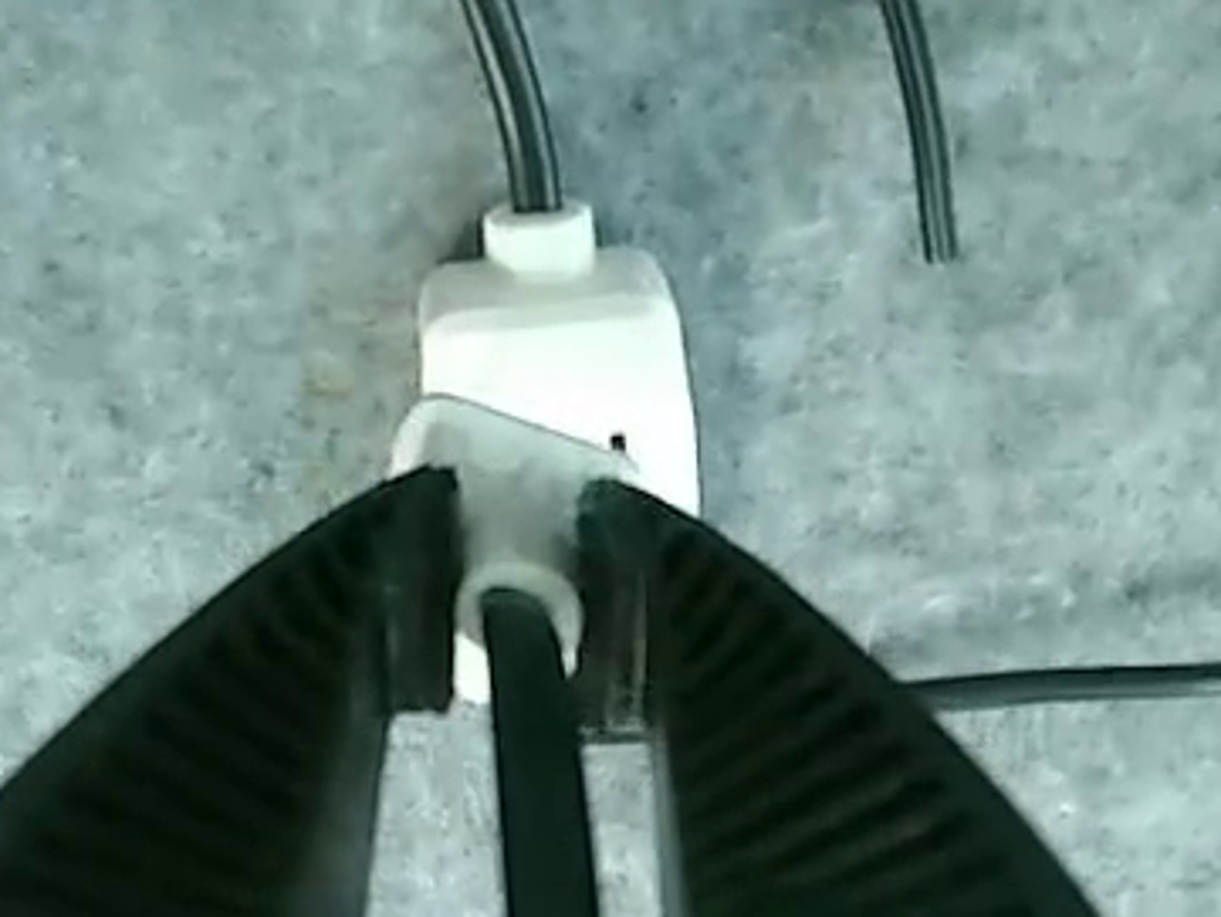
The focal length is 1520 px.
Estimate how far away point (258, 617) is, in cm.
10.7
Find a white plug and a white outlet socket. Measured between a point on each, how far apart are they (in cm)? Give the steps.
White plug: pixel (509, 482), depth ~ 13.6 cm
White outlet socket: pixel (556, 329), depth ~ 15.9 cm
Difference across the image ~ 1.3 cm
Depth difference = 15.9 - 13.6 = 2.3 cm
Total distance = sqrt(difference across the image**2 + depth difference**2) = sqrt(1.3**2 + 2.3**2) = 2.6 cm
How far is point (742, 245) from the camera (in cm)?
17.8
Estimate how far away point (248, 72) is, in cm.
16.2
